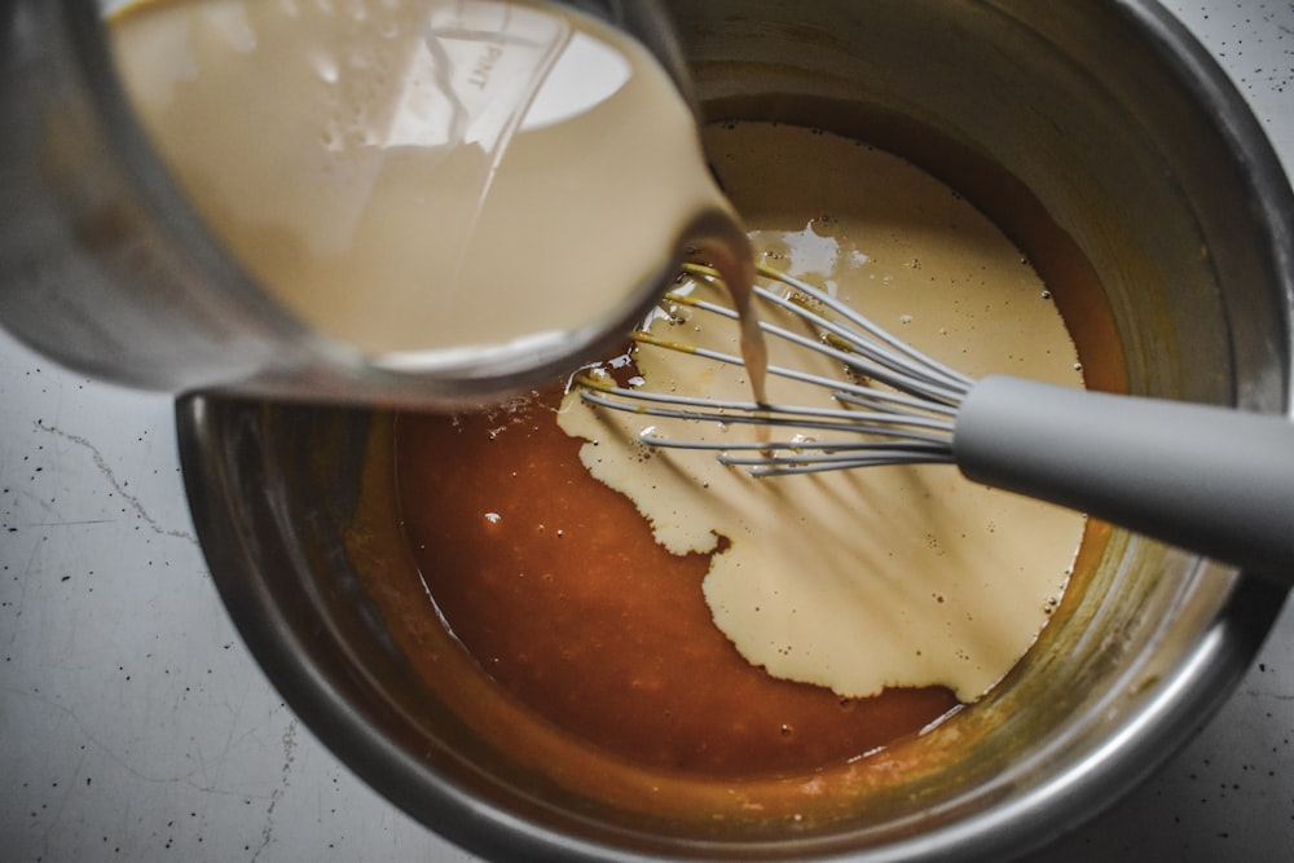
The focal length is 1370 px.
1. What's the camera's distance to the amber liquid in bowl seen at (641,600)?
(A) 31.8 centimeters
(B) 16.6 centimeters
A
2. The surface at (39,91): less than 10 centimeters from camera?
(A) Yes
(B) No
B
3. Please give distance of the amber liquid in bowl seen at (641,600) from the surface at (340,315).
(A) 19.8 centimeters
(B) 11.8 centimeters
B
